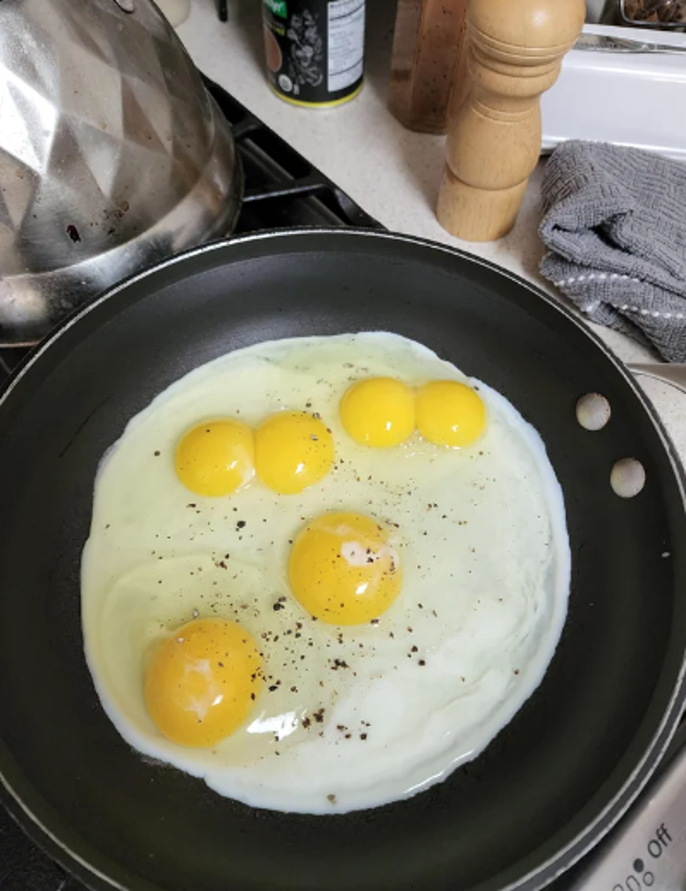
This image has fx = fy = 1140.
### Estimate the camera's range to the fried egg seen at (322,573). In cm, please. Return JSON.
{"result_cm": 43}

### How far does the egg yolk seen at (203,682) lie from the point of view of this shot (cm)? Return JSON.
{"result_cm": 41}

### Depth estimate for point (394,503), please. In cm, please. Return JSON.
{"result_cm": 46}

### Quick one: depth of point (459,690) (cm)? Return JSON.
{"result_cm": 42}

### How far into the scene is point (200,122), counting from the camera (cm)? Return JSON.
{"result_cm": 47}

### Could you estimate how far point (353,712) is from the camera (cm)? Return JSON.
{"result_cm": 42}

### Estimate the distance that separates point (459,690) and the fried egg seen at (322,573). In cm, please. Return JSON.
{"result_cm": 7}

